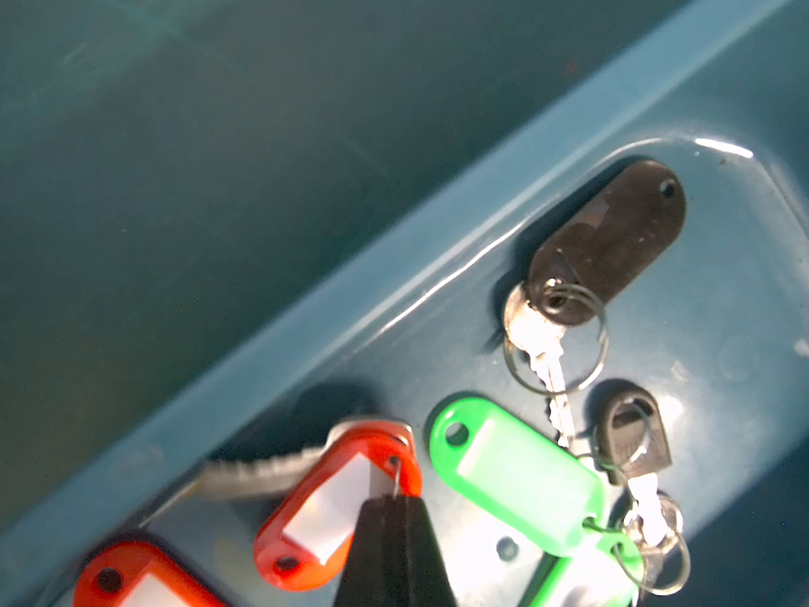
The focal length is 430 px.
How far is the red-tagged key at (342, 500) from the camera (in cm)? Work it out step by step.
Actual span ≈ 4.8 cm
Edge pixels: (263, 577), (412, 434)
Span in the image = √((412 - 263)² + (577 - 434)²) = 207 px
Depth = focal length × actual span / span in the image = 430 × 4.8 / 207 = 10.0 cm
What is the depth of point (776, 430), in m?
0.118
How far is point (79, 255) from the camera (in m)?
0.099
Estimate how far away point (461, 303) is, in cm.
10.8
